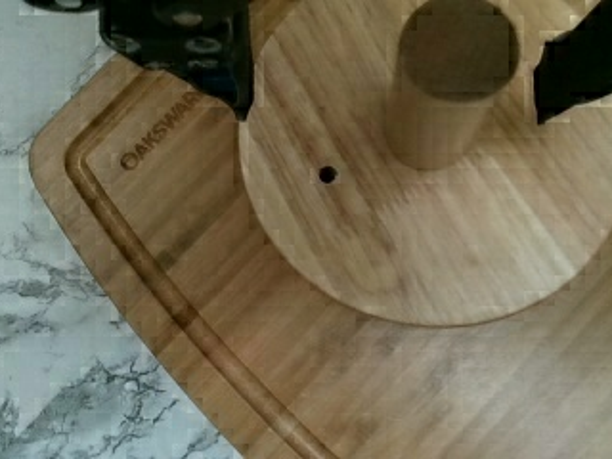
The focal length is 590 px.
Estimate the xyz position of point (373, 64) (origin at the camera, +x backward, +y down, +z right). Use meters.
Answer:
(-0.225, -0.063, 0.026)

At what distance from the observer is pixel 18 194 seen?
0.273 m

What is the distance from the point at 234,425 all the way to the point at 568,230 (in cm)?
14.3

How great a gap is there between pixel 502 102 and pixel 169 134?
13.4 centimetres

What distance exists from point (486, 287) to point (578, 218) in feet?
0.131

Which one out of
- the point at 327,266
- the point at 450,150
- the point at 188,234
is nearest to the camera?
the point at 450,150

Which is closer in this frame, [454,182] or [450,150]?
[450,150]

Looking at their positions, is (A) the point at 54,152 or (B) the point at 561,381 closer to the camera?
(B) the point at 561,381

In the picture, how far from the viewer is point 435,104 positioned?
0.518 feet

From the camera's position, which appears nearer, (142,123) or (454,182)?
(454,182)

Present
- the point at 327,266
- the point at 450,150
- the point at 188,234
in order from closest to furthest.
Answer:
the point at 450,150 < the point at 327,266 < the point at 188,234

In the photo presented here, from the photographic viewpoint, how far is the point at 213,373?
235mm

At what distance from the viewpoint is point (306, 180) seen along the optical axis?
0.723 ft

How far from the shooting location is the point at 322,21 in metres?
0.229

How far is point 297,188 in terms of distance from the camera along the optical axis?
0.723 feet

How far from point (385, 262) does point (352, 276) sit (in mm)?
13

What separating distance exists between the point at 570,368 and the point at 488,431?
0.039 metres

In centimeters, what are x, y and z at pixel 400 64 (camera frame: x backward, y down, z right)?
(-15.8, -4.4, 2.5)

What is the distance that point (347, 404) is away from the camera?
0.752 feet

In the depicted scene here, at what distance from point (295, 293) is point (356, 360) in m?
0.035

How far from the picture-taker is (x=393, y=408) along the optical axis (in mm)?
228

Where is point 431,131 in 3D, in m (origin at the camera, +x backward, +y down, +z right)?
(-0.177, -0.029, 0.037)

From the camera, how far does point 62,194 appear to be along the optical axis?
25.1cm
